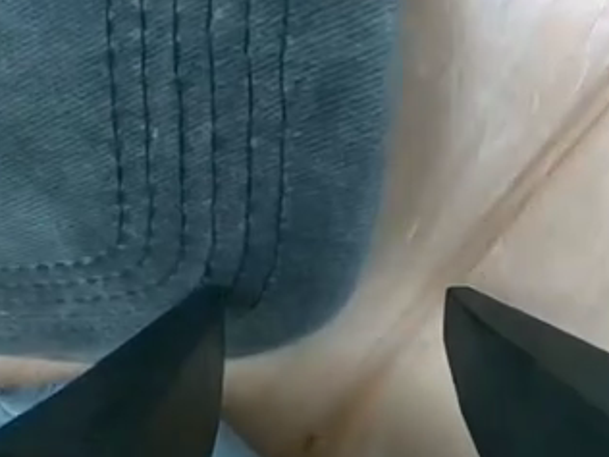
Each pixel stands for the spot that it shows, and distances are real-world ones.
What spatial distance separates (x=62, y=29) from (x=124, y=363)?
5.0 centimetres

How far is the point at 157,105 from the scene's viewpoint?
93 millimetres

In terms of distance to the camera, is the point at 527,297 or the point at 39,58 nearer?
the point at 39,58

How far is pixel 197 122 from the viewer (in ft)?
0.31

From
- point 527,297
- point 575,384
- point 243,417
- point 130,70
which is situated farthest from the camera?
point 243,417

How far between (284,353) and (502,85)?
0.07 metres

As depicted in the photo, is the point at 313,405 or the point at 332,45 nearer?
the point at 332,45

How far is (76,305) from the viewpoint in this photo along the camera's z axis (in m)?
0.11

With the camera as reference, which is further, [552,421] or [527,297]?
[527,297]

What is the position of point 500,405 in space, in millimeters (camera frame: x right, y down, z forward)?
(26, 24, 86)

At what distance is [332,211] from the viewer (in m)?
0.10

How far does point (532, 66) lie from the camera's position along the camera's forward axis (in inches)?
4.07

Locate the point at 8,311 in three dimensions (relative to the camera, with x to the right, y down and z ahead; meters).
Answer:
(-0.057, 0.016, 0.117)

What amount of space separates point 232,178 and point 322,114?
0.02 metres

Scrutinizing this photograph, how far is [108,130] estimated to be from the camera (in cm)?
9.5

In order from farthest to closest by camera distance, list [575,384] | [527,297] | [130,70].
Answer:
[527,297], [130,70], [575,384]

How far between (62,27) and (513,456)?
8.7cm

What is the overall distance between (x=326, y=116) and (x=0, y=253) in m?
0.06

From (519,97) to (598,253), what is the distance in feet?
0.10

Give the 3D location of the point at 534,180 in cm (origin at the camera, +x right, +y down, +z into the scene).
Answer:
(3.9, -0.8, 10.7)

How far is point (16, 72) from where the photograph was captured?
9.3 centimetres

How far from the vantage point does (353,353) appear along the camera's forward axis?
0.414ft

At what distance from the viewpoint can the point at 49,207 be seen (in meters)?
0.10
